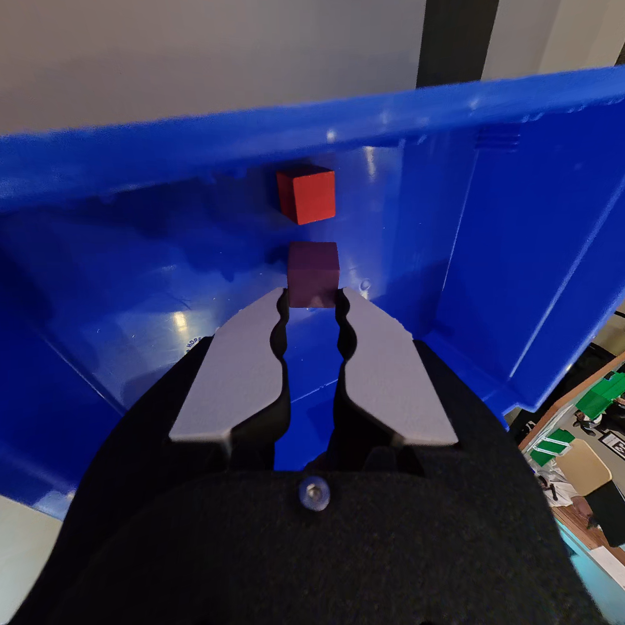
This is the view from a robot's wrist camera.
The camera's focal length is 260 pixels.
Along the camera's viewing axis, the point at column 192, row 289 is 13.7 cm out.
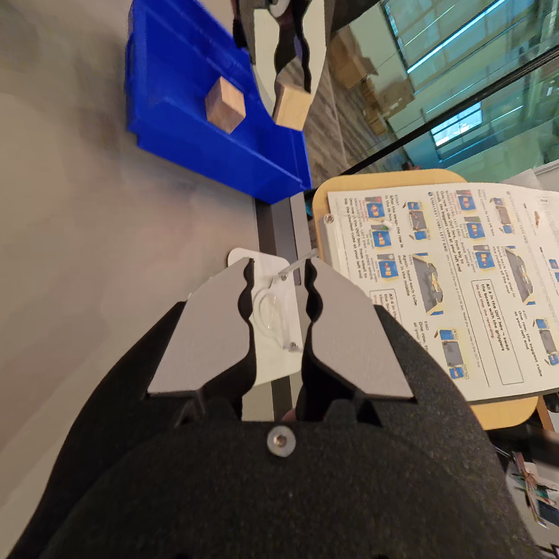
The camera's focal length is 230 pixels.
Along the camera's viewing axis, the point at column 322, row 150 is 266.1 cm out.
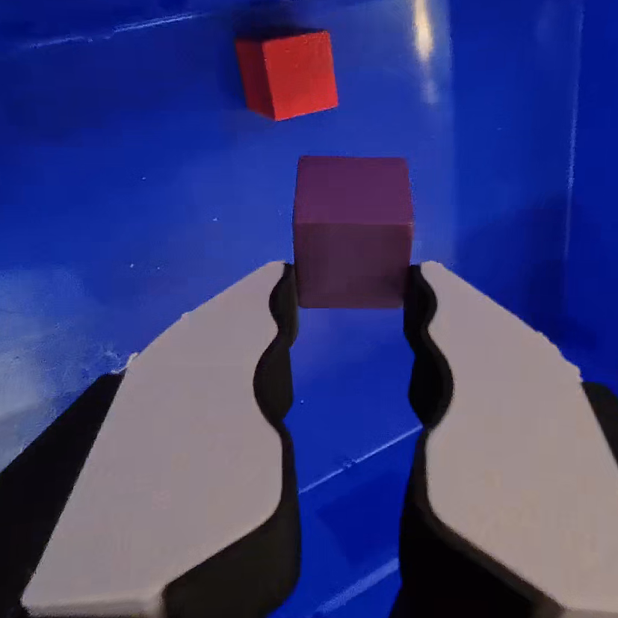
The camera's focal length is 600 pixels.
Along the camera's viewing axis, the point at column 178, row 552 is 6.8 cm out.
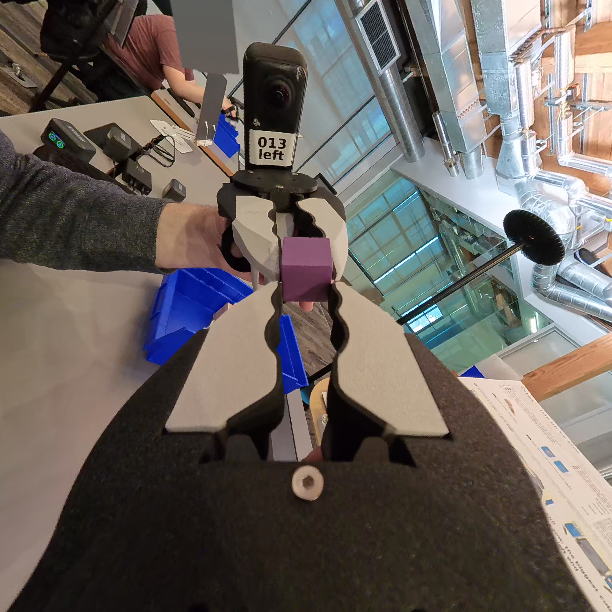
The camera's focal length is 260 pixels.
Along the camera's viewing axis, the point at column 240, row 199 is 18.8 cm out.
